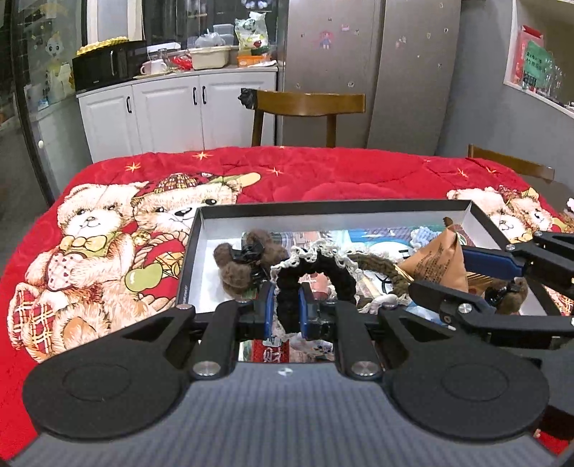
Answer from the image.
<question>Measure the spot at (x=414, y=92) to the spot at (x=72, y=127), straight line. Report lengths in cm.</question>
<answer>They're about 221.2 centimeters apart.</answer>
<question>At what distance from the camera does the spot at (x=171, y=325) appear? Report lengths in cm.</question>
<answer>About 8.1 centimeters.</answer>
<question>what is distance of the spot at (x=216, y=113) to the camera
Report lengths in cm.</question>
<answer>That's 147.7 centimeters.</answer>
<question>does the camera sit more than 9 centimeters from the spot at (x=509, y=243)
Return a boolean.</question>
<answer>true</answer>
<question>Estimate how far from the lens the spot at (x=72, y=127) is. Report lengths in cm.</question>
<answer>The depth is 136.8 centimeters.</answer>
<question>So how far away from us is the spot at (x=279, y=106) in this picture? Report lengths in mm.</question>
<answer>920 millimeters from the camera.</answer>
